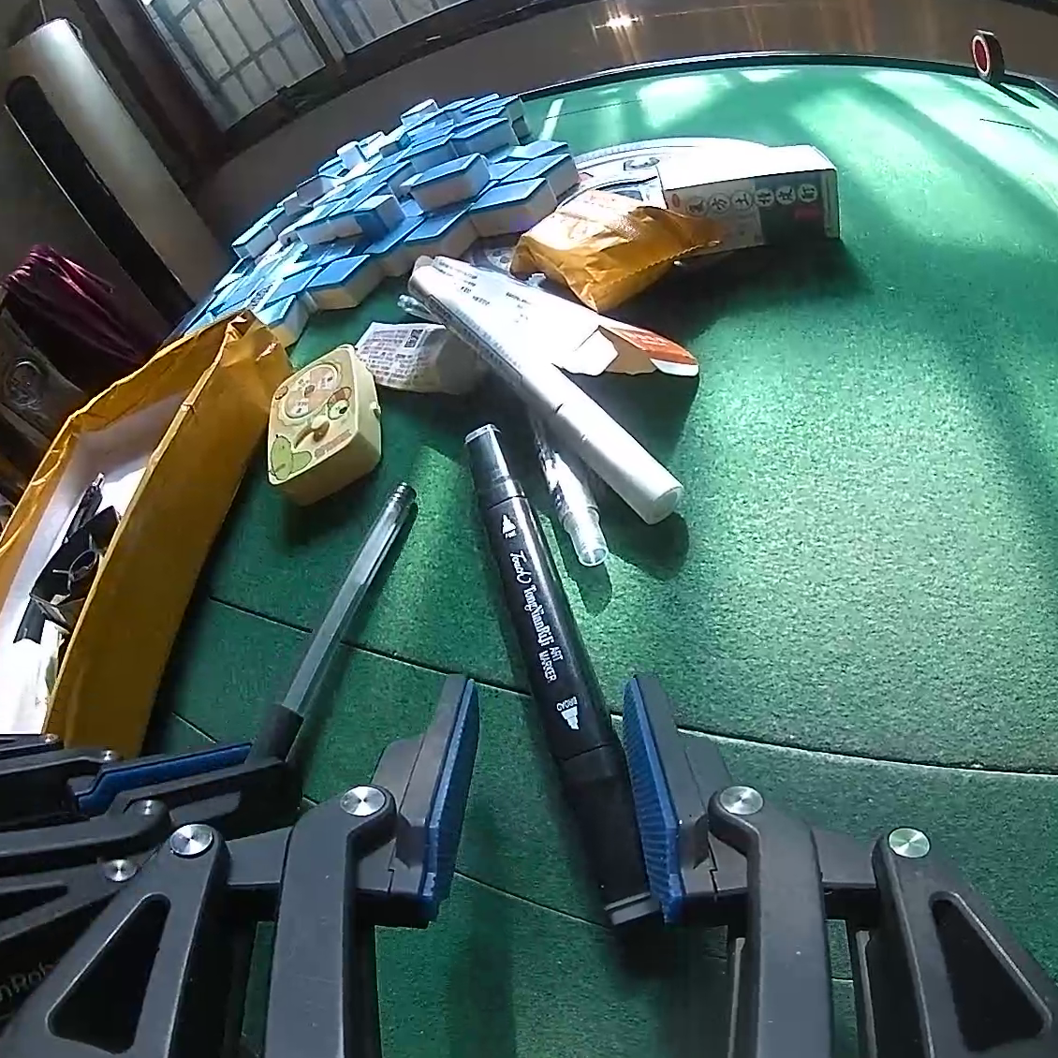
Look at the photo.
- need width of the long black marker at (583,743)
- Approximately 1.4 centimetres
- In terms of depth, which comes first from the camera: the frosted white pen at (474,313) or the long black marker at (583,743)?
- The long black marker
